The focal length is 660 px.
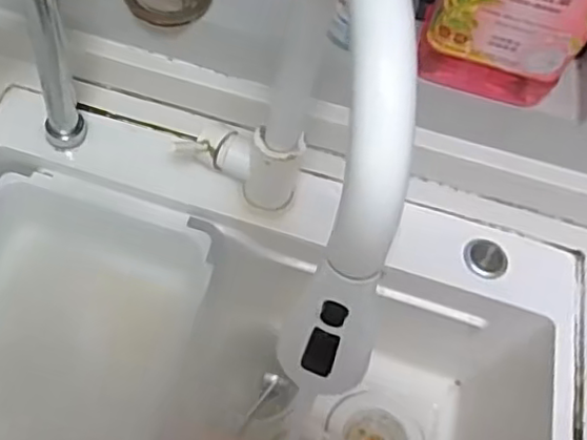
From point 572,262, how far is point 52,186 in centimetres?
51.5

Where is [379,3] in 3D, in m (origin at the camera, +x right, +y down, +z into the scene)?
(0.035, -0.090, 0.276)

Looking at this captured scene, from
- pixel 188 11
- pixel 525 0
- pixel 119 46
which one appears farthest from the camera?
pixel 119 46

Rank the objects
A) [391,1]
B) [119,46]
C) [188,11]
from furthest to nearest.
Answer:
[119,46] > [188,11] > [391,1]

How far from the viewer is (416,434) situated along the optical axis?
0.80 meters

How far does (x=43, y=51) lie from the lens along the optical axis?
0.54m

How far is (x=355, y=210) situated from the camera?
0.30m

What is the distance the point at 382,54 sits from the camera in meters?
0.28

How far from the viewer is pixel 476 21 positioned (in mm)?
530

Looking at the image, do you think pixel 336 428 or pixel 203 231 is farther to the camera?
pixel 336 428

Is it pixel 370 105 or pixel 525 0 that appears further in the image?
pixel 525 0

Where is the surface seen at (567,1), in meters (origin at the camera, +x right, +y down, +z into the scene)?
(0.192, -0.158, 0.494)

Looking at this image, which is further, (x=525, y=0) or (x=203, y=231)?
(x=203, y=231)

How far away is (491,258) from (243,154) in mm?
252

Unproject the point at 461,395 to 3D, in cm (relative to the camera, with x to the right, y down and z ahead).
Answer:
(18.2, 19.3, 80.8)

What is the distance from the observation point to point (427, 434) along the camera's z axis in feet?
2.60

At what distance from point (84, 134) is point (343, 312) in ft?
1.35

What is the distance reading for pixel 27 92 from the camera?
67.6 cm

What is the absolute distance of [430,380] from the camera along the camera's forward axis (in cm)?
83.4

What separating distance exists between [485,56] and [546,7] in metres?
0.06

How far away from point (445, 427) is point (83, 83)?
548 mm

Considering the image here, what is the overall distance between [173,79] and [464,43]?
0.29 meters

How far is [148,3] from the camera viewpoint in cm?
58.4
